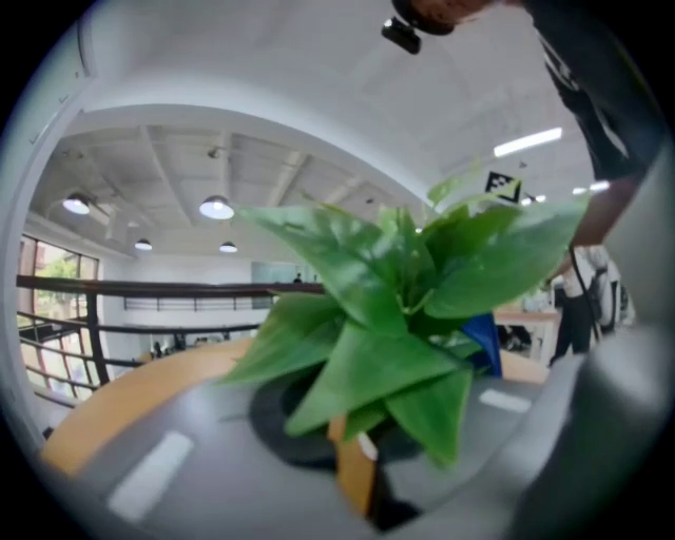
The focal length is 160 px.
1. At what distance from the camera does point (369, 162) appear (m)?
Somewhere near 1.43 m.
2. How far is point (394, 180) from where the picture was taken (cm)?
Looks like 168 cm.
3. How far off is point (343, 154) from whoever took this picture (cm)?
Close to 128 cm.
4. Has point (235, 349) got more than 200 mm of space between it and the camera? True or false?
true
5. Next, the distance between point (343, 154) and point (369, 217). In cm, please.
473 cm or so.
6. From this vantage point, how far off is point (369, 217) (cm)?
The depth is 578 cm.
